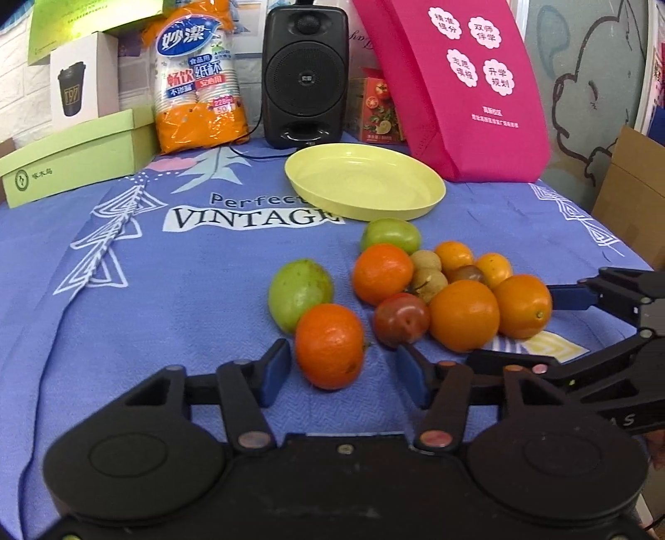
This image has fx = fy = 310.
Q1. Now determine: the blue cloth near 166,291 or the small orange near 331,346, which is farther from the camera? Reply in plain English.
A1. My answer is the blue cloth.

Q2. Does the small orange near 331,346 measure less than 2 centimeters from side to side? Reply YES or NO.
A2. NO

Q3. So how far away from us is the black speaker near 306,75 in this picture in centimeters? Reply in plain English.
A3. 37.3 centimeters from the camera.

